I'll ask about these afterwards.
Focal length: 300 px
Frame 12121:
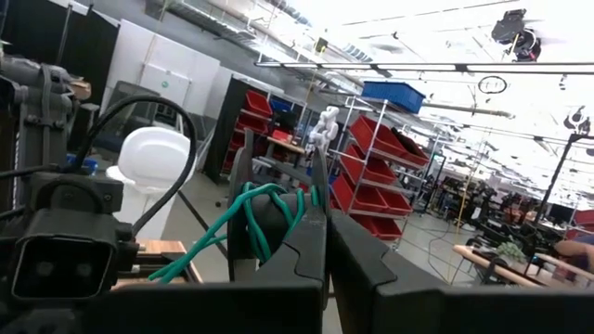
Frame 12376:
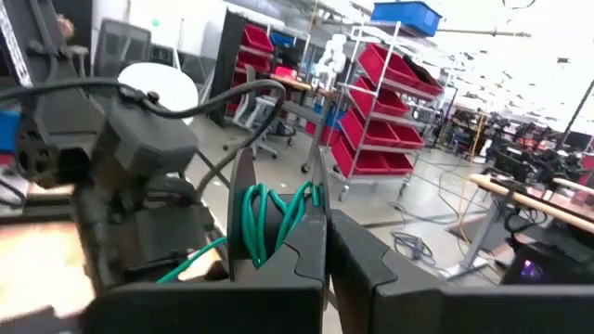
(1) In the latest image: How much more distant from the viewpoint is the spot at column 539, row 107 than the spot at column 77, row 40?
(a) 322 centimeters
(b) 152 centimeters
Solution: (b)
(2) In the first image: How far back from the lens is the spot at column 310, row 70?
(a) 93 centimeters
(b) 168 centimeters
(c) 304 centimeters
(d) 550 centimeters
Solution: (d)
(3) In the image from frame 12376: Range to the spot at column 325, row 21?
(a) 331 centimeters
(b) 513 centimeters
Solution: (b)
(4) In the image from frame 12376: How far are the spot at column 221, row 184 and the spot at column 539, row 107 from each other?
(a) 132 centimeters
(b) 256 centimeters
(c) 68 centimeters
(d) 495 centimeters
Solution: (d)
